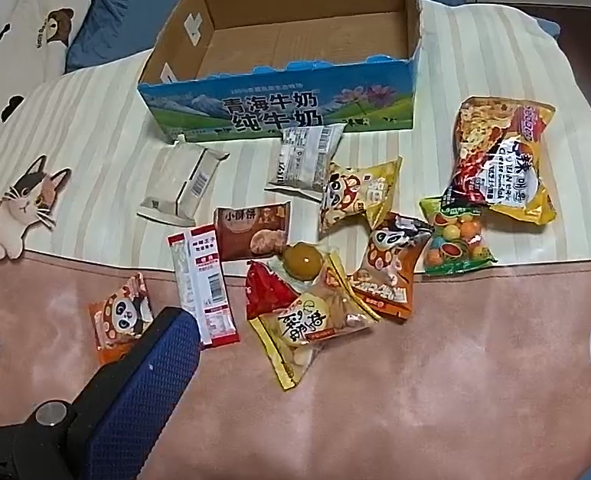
> please estimate depth for the spot at pixel [279, 358]
I need it in centimeters. A rough figure will do. Just the number.
46
> Is the spot at pixel [269, 390] less than 20 cm away from where the picture was taken?
nope
> From where this photo was taken, how far away is the spot at pixel [299, 203] in centimeters? A rough figure will do. Just the number.
53
